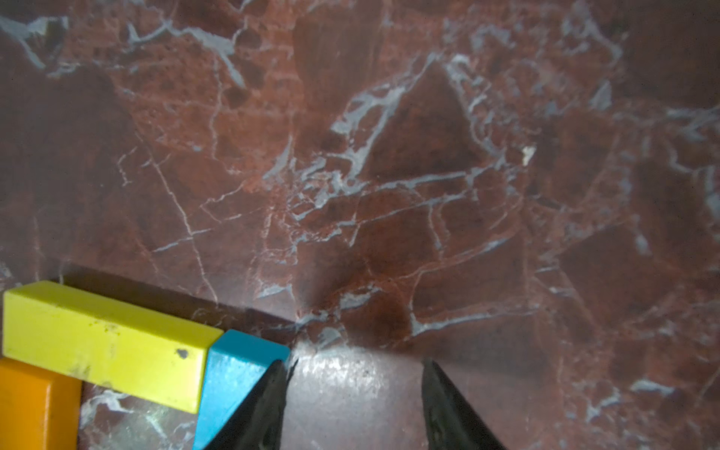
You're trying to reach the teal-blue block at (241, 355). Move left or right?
left
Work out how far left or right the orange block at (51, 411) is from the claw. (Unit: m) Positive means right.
-0.133
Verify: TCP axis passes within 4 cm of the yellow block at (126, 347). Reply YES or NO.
NO
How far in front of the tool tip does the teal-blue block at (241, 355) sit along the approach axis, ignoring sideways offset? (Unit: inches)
0.2
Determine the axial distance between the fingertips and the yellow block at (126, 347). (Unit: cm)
0.8
